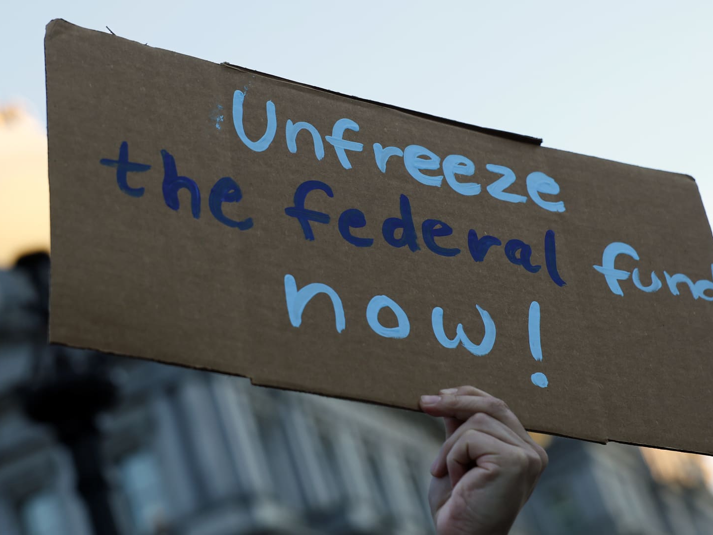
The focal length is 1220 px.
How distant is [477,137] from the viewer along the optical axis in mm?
2972

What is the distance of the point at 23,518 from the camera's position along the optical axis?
23.7 metres

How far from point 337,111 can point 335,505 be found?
2234 centimetres

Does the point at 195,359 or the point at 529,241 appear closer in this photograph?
the point at 195,359

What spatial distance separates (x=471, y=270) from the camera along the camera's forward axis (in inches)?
107

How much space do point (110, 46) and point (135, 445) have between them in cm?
2113

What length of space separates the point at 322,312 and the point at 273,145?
1.36ft

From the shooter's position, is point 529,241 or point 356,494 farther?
point 356,494

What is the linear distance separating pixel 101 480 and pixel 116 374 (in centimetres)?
1381

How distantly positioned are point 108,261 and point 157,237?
128 millimetres

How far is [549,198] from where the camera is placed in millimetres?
2993

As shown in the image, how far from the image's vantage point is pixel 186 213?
94.1 inches

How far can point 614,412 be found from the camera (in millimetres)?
2694

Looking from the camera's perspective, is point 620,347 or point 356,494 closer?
point 620,347

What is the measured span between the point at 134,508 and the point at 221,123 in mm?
20745

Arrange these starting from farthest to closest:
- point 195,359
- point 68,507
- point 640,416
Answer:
point 68,507
point 640,416
point 195,359

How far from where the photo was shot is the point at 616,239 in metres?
3.03

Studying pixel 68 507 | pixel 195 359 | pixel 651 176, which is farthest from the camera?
pixel 68 507

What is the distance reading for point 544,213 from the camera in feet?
9.71

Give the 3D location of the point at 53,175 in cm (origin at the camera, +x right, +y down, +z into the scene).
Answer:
(-56, -17, 226)

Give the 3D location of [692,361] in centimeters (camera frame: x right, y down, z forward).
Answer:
(80, 22, 291)

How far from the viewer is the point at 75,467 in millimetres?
5288

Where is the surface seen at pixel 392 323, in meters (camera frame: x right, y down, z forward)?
(0.07, 0.11, 2.51)
